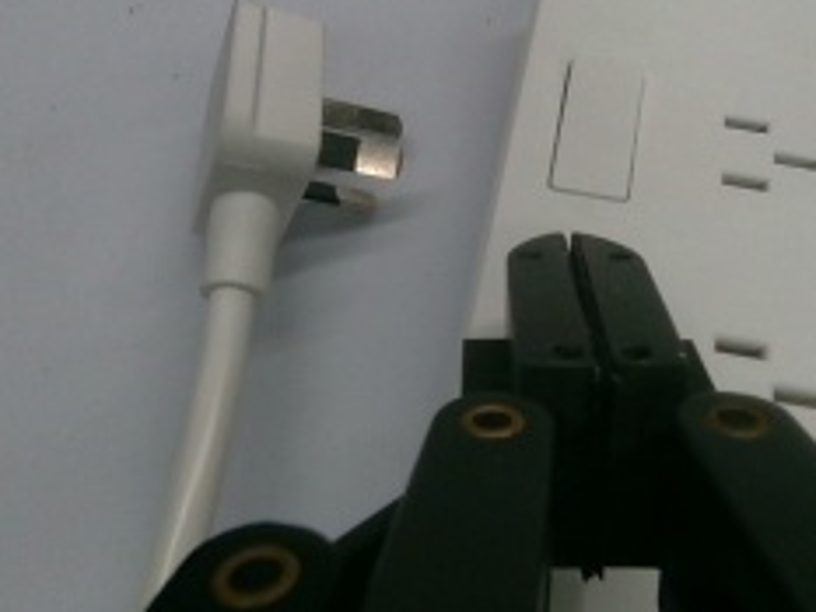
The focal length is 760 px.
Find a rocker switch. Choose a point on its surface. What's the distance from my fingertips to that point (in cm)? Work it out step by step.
Where the fingertips would meet: pixel (555, 306), depth ≈ 11.4 cm
Rocker switch: pixel (597, 131), depth ≈ 13.5 cm
Ahead = object depth − fingertip depth = 13.5 − 11.4 = 2.1 cm
Right of the fingertips ≈ 0.9 cm
Down from the fingertips ≈ -3.0 cm
Straight-line distance = √(ahead² + right² + down²) = √(2.1² + 0.9² + (-3.0)²) = 3.8 cm
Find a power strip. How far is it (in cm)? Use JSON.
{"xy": [800, 239], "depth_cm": 12.6}
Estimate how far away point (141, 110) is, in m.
0.17
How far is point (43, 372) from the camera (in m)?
0.14
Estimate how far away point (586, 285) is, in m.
0.09
